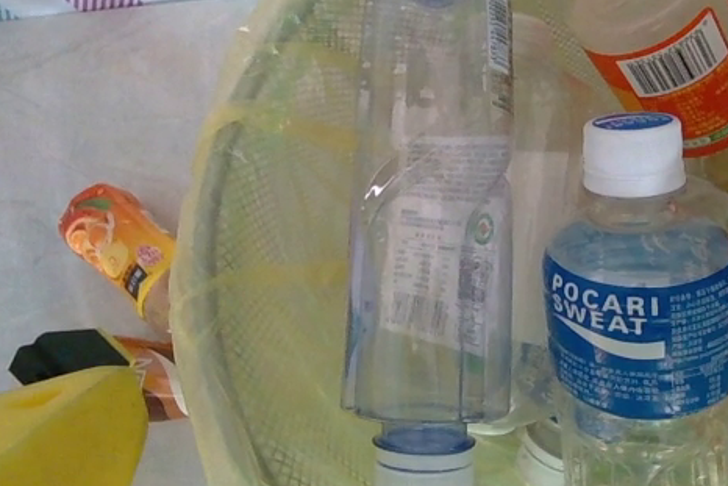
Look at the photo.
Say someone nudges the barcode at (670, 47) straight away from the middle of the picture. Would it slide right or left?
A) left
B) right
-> B
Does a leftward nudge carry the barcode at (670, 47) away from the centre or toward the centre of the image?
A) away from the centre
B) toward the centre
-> B
